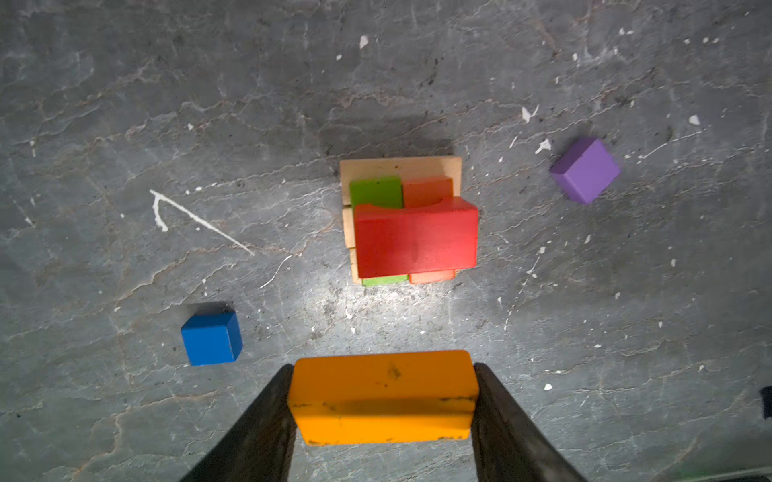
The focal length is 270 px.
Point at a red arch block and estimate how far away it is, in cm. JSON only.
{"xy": [415, 238], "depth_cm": 12.9}
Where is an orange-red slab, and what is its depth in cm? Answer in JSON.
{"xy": [426, 191], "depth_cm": 15.4}
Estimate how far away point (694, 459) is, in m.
0.301
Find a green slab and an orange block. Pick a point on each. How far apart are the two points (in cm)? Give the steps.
Green slab: at (376, 192), depth ≈ 15.2 cm
Orange block: at (382, 397), depth ≈ 8.1 cm
Difference in the image plane ≈ 6.6 cm
Depth difference = 15.2 - 8.1 = 7.1 cm
Total distance = √(difference in the image plane² + depth difference²) = √(6.6² + 7.1²) = 9.7 cm
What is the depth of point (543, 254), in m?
0.209
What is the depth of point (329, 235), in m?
0.187
